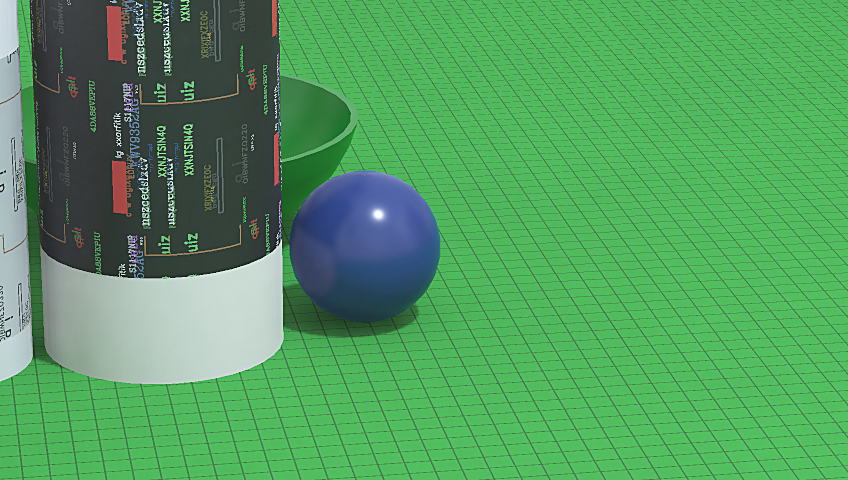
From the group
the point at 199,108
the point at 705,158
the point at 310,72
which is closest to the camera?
the point at 199,108

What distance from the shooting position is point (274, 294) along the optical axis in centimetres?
103.2

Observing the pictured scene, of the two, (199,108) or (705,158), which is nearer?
(199,108)

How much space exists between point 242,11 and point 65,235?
0.103 meters

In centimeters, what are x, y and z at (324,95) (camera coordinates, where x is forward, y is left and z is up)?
(119.6, 4.2, 6.1)

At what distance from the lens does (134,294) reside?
39.38 inches

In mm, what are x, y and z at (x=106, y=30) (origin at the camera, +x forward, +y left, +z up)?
(970, 108, 71)

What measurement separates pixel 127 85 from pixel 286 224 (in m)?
0.210

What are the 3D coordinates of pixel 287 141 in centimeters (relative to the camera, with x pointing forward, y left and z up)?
(120.6, 5.8, 4.2)

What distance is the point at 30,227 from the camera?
1.170 meters

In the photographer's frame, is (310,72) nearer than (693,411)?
No

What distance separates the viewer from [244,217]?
3.298 feet

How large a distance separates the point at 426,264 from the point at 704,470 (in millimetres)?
157

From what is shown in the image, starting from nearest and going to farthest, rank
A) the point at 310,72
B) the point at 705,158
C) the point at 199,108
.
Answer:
the point at 199,108 → the point at 705,158 → the point at 310,72

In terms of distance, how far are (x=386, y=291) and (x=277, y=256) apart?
1.70 inches

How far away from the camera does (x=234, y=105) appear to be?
3.244 feet

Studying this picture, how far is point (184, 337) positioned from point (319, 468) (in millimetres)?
91

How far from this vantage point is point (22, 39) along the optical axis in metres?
1.442

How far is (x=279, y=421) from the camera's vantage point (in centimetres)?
98.0

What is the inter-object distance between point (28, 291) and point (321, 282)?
107 millimetres

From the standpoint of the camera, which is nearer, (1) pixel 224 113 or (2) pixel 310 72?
(1) pixel 224 113

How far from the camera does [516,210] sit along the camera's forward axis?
119.3 cm

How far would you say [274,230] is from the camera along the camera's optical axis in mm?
1025
